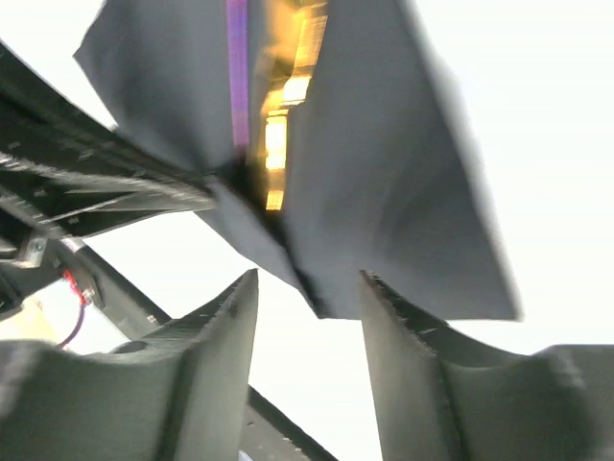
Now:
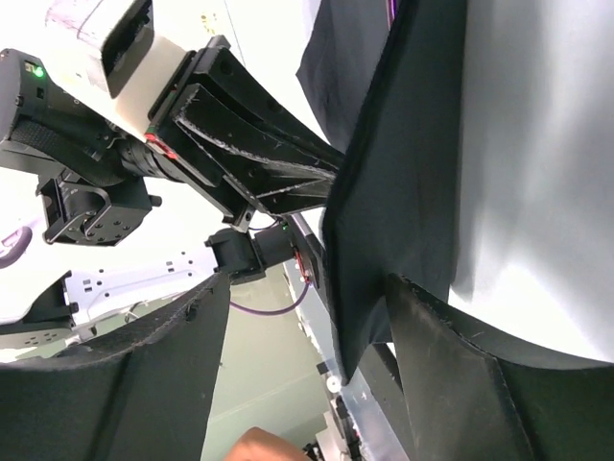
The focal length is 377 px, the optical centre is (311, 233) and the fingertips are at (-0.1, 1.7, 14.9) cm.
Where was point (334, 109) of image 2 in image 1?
[137, 104]
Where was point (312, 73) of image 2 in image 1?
[100, 59]
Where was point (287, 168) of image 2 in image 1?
[101, 182]
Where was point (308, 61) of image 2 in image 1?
[94, 45]
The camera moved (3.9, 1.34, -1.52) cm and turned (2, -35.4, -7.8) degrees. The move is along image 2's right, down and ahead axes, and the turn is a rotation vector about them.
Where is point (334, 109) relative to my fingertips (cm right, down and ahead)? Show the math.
Same point in image 1: (137, 104)
Lens distortion: small
With the camera's turn undone = (137, 104) rotated by (-2, 35.4, 7.8) degrees = (398, 121)
Disparity in x = 398 - 334 = 64 px
Pixels from centre = 398 - 311 = 87 px
Depth = (focal length * move right - pixels from centre * move ahead) / disparity = (377 * 3.9 - 87 * (-1.52)) / 64 = (1470.3 - (-132.24)) / 64 = 1602.54 / 64 = 25.0 cm
Right of the camera = (x - centre x) * depth / focal length = (334 - 311) * 25.0 / 377 = 1.5 cm
Down from the camera = (y - centre y) * depth / focal length = (109 - 233) * 25.0 / 377 = -8.2 cm
Offset = (right, down, depth) - fingertips = (1.5, -8.2, 25.0) - (-0.1, 1.7, 14.9) = (1.6, -9.9, 10.1) cm
Is that point where the fingertips would close? no
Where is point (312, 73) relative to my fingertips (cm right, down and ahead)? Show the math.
Same point in image 1: (100, 59)
Lens distortion: small
With the camera's turn undone = (100, 59) rotated by (-2, 35.4, 7.8) degrees = (373, 84)
Disparity in x = 373 - 312 = 61 px
Pixels from centre = 373 - 311 = 62 px
Depth = (focal length * move right - pixels from centre * move ahead) / disparity = (377 * 3.9 - 62 * (-1.52)) / 61 = (1470.3 - (-94.24)) / 61 = 1564.54 / 61 = 25.6 cm
Right of the camera = (x - centre x) * depth / focal length = (312 - 311) * 25.6 / 377 = 0.1 cm
Down from the camera = (y - centre y) * depth / focal length = (73 - 233) * 25.6 / 377 = -10.9 cm
Offset = (right, down, depth) - fingertips = (0.1, -10.9, 25.6) - (-0.1, 1.7, 14.9) = (0.2, -12.6, 10.7) cm
Is that point where the fingertips would close? no
